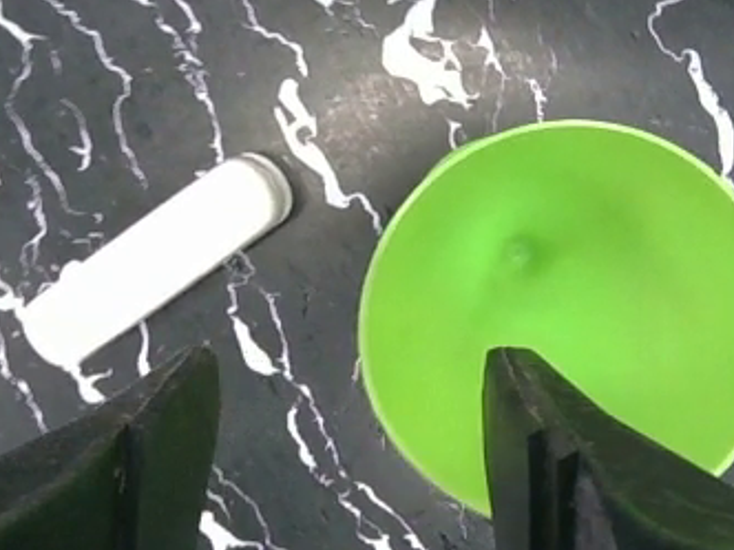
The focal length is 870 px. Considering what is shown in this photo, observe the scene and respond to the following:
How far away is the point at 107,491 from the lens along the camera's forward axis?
0.093 m

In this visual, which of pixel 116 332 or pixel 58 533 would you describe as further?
pixel 116 332

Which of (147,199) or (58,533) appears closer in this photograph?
(58,533)

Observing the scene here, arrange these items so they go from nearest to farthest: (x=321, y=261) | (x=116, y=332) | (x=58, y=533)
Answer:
(x=58, y=533)
(x=116, y=332)
(x=321, y=261)

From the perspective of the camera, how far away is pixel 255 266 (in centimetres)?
34.0

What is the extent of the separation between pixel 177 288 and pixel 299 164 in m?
0.067

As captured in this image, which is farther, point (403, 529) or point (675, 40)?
point (403, 529)

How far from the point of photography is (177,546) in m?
0.125

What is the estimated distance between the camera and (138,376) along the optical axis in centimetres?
35.1

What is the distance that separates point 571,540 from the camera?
93 mm

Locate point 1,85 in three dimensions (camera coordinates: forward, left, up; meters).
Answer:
(0.335, 0.140, 0.073)

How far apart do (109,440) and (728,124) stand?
0.284 m

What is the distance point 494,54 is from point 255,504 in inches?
7.94

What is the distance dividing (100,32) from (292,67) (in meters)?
0.074

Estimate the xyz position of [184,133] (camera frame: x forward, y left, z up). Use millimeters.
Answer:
(333, 69, 54)

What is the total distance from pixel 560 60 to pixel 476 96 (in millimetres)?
33

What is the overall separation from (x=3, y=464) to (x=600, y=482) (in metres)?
0.062

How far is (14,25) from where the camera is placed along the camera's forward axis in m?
0.330

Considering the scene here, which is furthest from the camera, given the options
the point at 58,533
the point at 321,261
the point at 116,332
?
the point at 321,261

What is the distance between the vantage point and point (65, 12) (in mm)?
328

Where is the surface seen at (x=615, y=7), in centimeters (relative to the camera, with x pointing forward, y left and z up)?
(31.3, -9.1, 9.8)

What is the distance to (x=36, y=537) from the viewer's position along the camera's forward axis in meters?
0.074

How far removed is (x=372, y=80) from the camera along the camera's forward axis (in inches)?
12.77
